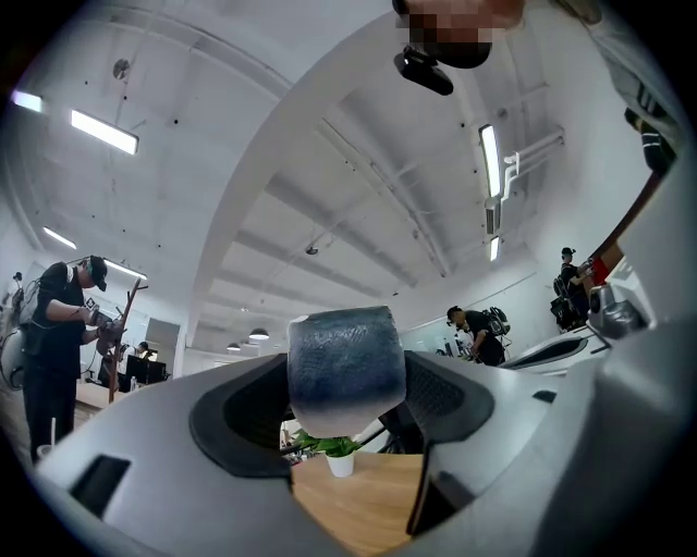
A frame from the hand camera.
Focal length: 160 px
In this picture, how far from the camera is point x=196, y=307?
Around 2.01 meters
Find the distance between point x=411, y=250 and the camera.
Around 4.10 meters
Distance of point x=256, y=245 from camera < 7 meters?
Yes
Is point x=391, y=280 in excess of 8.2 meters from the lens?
No
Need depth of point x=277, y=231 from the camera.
Around 3.02 meters
